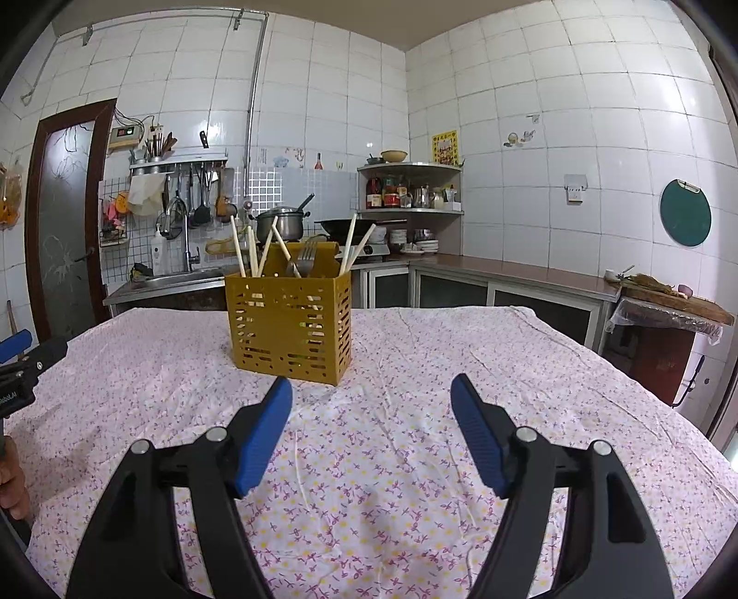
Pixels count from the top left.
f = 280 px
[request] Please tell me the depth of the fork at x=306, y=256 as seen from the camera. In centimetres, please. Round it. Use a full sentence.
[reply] From where the picture was taken, the fork at x=306, y=256 is about 37 centimetres away.
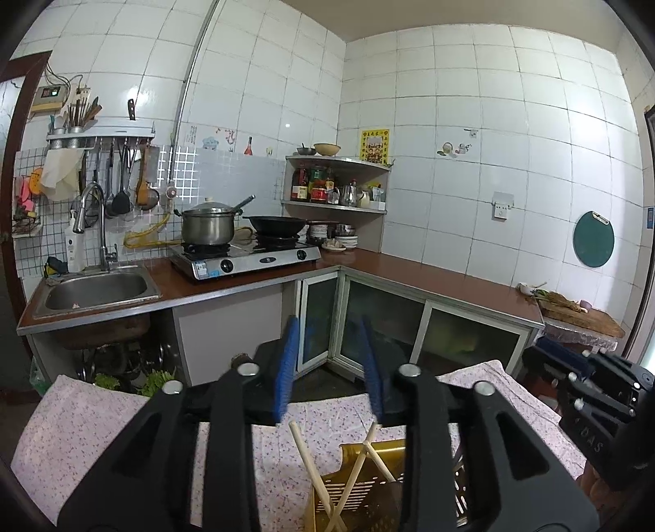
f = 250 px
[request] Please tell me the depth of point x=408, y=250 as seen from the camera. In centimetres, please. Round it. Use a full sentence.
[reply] From where the picture was taken, point x=408, y=250 is about 177 centimetres away.
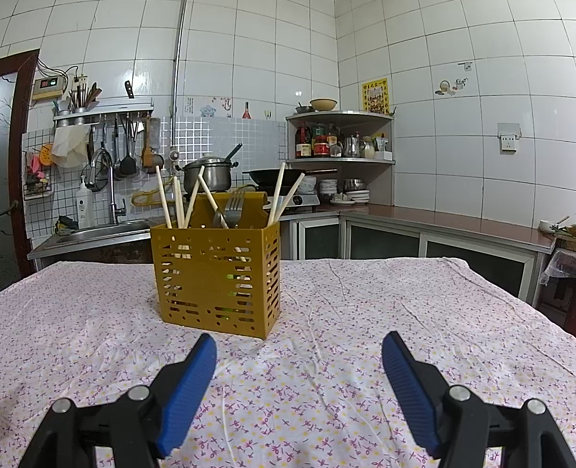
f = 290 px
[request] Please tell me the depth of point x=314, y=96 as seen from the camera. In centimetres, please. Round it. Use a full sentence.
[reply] From where the picture was taken, point x=314, y=96 is about 213 centimetres away.
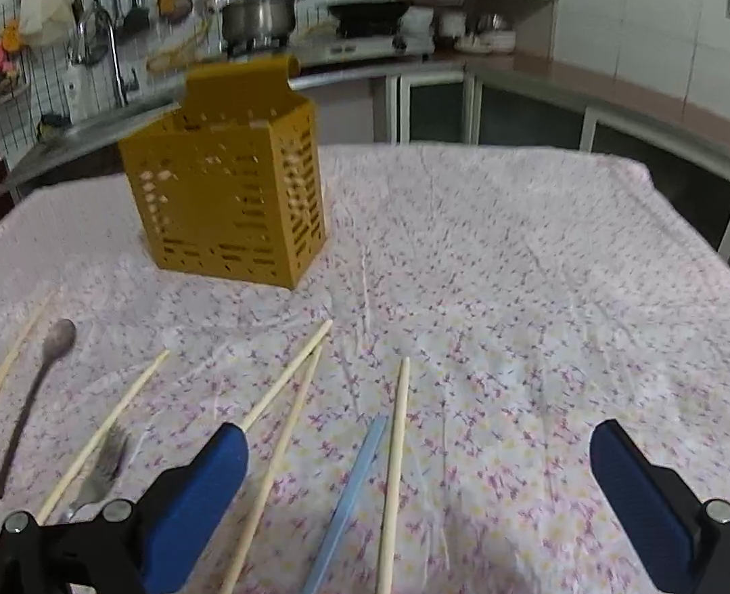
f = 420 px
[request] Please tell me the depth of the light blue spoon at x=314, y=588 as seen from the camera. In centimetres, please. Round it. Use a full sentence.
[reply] From where the picture was taken, the light blue spoon at x=314, y=588 is about 16 centimetres away.
